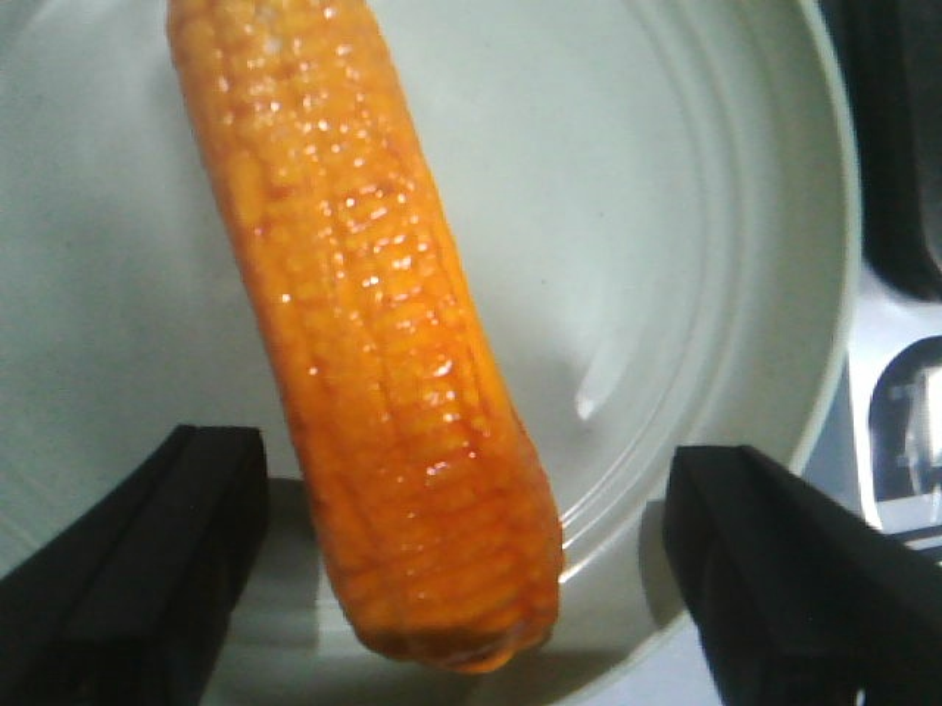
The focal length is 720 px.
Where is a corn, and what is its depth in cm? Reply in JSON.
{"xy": [433, 511], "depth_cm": 10.8}
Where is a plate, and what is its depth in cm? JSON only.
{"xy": [642, 158], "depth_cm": 15.9}
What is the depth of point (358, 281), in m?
0.107
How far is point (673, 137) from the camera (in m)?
0.159
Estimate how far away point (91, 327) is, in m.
0.138
